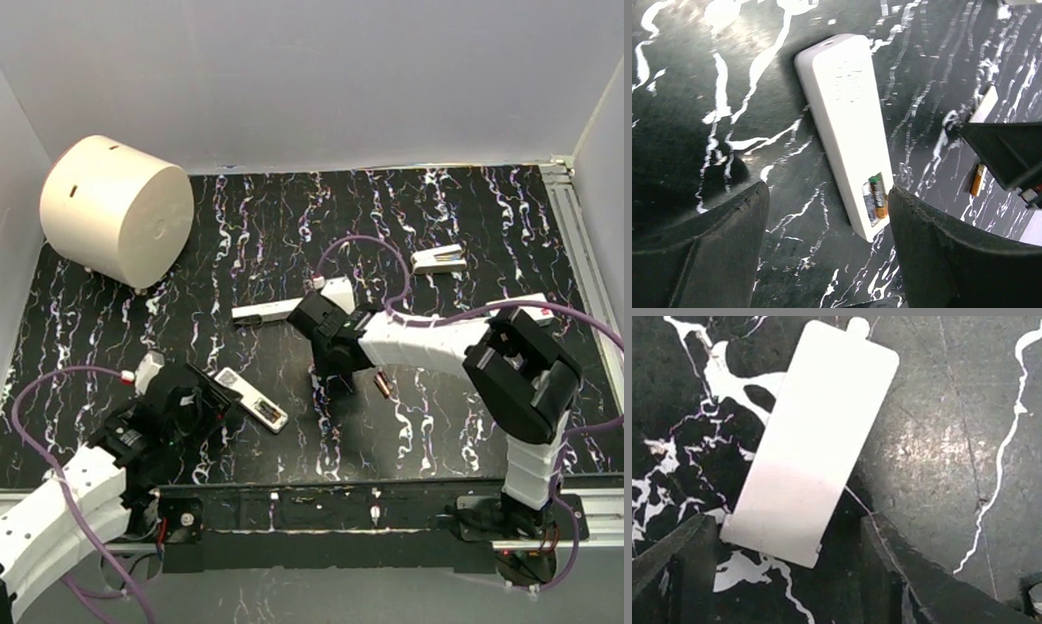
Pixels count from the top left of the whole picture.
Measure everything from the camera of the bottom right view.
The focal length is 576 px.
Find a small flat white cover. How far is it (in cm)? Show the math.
Pixel: (813, 443)
Edges: (762, 554), (861, 319)
Apparent size = √((861 − 762)² + (554 − 319)²) = 255 px
Actual size ≈ 6.6 cm
Depth = focal length × actual size ÷ apparent size = 576 × 6.6 ÷ 255 = 14.9 cm
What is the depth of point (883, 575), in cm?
10.0
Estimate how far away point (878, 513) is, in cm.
14.1
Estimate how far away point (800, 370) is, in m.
0.138
